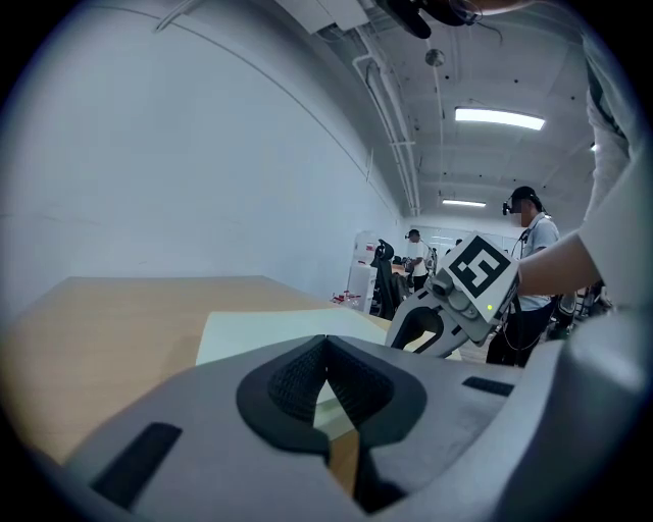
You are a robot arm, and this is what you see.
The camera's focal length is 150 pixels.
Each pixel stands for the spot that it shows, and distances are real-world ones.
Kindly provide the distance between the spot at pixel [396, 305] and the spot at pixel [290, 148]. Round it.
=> 1.60 meters
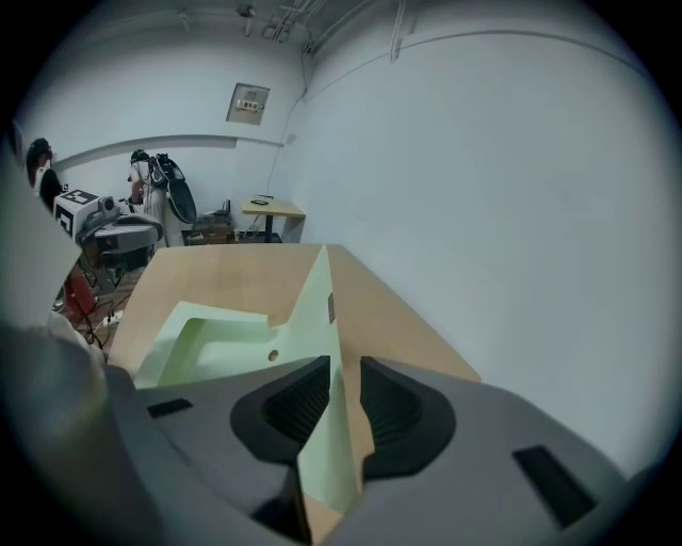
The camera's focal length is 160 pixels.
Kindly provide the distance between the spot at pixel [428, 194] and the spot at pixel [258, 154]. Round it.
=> 2.39 meters
